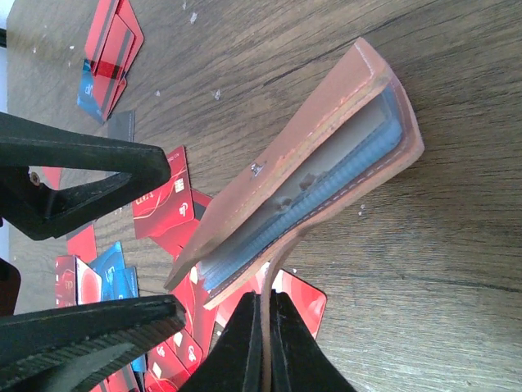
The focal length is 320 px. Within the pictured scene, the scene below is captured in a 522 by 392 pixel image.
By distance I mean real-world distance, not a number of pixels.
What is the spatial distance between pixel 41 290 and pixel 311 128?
0.538 metres

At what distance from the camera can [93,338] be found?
0.075 m

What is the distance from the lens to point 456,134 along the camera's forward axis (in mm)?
114

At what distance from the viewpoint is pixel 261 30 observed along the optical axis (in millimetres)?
179

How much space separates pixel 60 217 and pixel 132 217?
0.146m

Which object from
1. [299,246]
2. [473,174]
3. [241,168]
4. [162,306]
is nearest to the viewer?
[162,306]

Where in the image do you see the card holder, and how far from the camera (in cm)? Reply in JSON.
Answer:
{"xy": [319, 155], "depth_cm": 8.9}

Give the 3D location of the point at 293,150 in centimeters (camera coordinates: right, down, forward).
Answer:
(0.9, -1.3, 9.2)

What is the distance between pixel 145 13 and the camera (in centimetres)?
27.0

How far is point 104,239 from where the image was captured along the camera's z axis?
31.9 centimetres

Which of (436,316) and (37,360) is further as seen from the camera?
(436,316)

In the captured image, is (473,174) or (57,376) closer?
(57,376)

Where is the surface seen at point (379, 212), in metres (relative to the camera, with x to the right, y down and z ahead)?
(0.049, 0.007, 0.133)

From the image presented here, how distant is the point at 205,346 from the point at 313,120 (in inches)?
6.90

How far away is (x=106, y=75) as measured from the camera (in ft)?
1.032

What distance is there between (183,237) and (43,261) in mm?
368

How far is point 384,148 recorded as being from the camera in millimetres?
80

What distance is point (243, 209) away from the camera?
10.5 centimetres
